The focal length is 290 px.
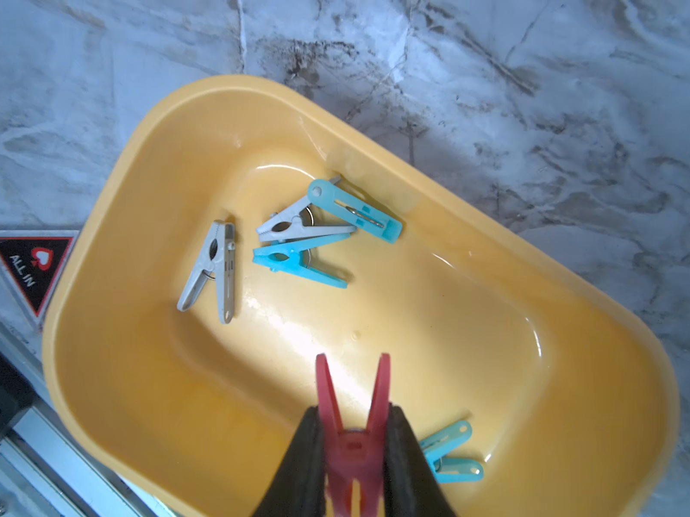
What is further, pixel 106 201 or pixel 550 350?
pixel 550 350

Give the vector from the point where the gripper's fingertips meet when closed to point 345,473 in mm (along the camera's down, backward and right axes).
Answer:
(4, 17, -4)

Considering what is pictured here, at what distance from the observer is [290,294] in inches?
7.12

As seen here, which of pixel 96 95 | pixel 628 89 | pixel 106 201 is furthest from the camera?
pixel 96 95

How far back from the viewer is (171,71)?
6.99 inches

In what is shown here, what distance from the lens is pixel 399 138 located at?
0.17 meters

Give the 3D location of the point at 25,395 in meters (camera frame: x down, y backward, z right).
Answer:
(0.083, -0.196, -0.207)

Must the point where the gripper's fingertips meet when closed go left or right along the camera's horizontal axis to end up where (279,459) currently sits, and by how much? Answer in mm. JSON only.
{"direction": "left", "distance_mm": 40}

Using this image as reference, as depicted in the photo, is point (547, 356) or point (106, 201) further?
point (547, 356)

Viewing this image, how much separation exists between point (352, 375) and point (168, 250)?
0.13 m

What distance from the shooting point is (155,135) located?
4.57 inches

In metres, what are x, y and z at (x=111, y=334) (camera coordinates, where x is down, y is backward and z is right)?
(0.035, -0.147, -0.114)

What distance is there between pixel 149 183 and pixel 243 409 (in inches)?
5.09

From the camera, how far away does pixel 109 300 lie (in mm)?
142

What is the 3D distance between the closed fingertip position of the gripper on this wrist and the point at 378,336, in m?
0.09

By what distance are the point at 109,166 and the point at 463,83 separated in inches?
8.65

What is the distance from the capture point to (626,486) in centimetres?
12.3

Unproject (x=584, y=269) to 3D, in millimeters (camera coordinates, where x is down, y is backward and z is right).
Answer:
(6, -170, 145)

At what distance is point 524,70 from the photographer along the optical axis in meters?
0.16

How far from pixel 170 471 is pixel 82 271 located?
0.294 feet

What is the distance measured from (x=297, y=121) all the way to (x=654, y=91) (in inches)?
8.00

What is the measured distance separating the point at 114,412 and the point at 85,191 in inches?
5.09

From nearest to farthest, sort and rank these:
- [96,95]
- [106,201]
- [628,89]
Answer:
[106,201], [628,89], [96,95]

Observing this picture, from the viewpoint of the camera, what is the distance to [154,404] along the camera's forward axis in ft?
0.50

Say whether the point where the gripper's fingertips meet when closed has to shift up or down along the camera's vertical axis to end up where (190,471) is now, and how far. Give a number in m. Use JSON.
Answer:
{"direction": "down", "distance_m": 0.042}

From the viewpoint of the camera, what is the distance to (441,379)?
0.18m
